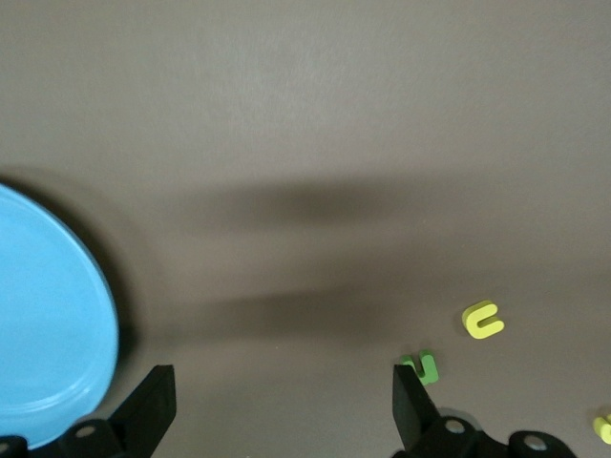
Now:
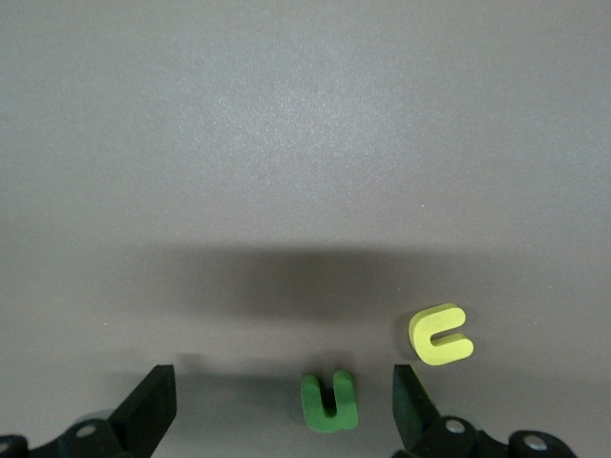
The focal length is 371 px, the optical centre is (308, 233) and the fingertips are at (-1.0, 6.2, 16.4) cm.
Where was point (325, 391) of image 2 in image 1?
[416, 363]
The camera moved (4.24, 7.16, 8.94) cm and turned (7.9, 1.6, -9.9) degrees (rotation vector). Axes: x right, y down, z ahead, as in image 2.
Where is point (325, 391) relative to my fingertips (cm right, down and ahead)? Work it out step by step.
In image 1: (416, 363)
Lens distortion: small
With the camera's turn undone = (416, 363) rotated by (-7.9, -1.6, 9.9) degrees = (382, 440)
Disparity in x = 382 - 325 = 57 px
Pixels from centre = 382 - 308 = 74 px
Depth = (focal length * move right - pixels from centre * move ahead) / disparity = (371 * 4.24 - 74 * 8.94) / 57 = (1573.04 - 661.56) / 57 = 911.48 / 57 = 16.0 cm
Right of the camera = (x - centre x) * depth / focal length = (325 - 308) * 16.0 / 371 = 0.7 cm
Down from the camera = (y - centre y) * depth / focal length = (391 - 233) * 16.0 / 371 = 6.8 cm
From the fingertips = (right, down, depth) - fingertips = (0.7, 6.8, 16.0) - (-1.0, 6.2, 16.4) = (1.7, 0.6, -0.4) cm
Is that point where the fingertips would close? yes
